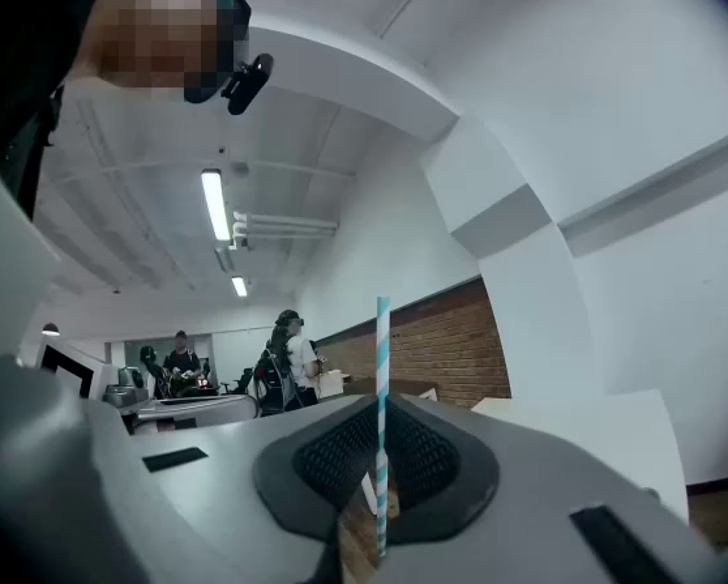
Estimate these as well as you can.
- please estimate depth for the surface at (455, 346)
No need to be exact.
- Approximately 124 centimeters
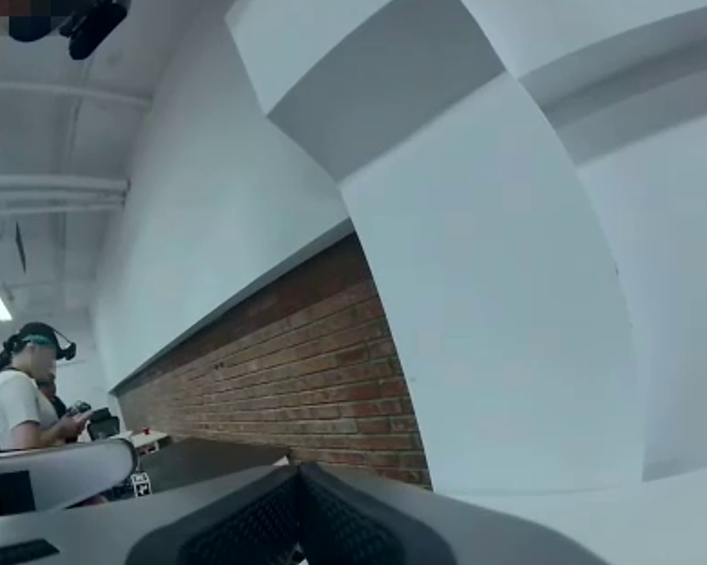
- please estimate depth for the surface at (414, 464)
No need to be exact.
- Approximately 71 centimeters
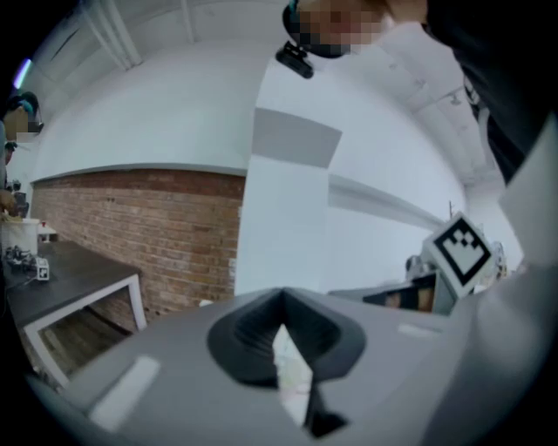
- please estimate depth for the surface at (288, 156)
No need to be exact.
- Approximately 59 centimeters
